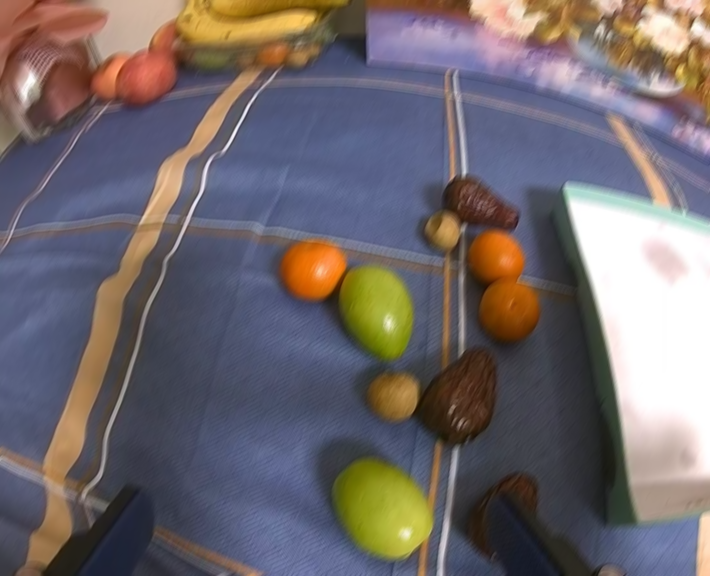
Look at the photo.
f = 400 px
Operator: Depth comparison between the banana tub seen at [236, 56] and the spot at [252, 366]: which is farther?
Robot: the banana tub seen at [236, 56]
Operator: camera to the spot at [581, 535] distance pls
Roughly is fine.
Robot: about 0.16 metres
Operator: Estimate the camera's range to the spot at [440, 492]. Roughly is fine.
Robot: about 0.17 metres
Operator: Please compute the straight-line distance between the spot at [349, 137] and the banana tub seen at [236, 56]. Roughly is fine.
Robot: about 0.22 metres
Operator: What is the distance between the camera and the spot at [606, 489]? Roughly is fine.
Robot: about 0.17 metres
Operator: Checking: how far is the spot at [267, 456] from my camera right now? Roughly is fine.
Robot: about 0.18 metres
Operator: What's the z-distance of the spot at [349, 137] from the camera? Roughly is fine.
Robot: about 0.32 metres
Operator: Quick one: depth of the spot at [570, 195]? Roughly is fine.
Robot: about 0.26 metres
